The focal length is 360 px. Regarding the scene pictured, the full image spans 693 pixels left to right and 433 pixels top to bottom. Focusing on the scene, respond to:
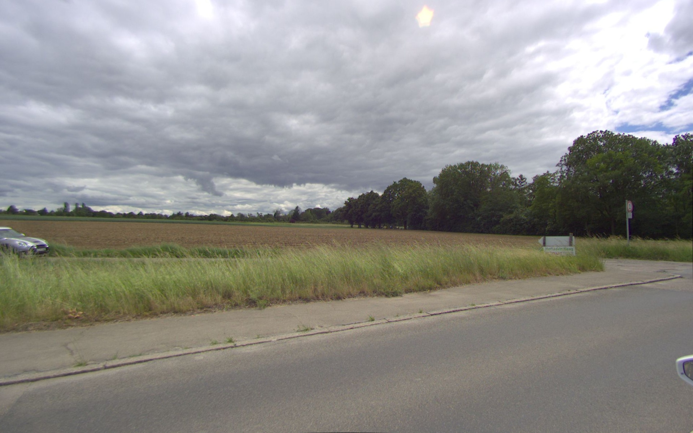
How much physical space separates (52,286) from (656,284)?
1337cm

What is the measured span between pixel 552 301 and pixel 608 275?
17.0 ft

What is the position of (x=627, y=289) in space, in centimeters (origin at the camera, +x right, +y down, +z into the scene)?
(669, 163, 853)

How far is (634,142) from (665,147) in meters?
5.31

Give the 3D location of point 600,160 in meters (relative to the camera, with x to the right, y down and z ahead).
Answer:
(56.20, -12.52, 79.43)

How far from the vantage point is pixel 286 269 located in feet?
24.5

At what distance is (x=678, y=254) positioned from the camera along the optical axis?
1856 cm

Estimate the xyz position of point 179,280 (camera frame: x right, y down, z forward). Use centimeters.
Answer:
(-302, 105, 633)

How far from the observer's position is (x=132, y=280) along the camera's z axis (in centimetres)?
614

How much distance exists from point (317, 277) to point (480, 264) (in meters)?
5.20

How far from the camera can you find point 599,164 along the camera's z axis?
77.7 meters

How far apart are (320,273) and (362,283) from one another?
3.13 ft

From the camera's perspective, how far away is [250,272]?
7.00 meters

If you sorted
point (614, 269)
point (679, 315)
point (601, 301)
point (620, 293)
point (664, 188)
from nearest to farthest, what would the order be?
1. point (679, 315)
2. point (601, 301)
3. point (620, 293)
4. point (614, 269)
5. point (664, 188)

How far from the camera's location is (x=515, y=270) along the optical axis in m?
10.6

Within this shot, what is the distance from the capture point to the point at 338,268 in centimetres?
808

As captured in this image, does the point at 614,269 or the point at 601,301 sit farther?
the point at 614,269

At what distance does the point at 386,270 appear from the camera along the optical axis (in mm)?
8555

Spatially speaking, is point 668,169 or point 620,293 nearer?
point 620,293

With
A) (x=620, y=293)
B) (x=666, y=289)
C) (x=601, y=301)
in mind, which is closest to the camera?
(x=601, y=301)

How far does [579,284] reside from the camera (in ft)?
29.6

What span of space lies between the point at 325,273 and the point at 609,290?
6.82 meters

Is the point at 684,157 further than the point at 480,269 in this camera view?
Yes
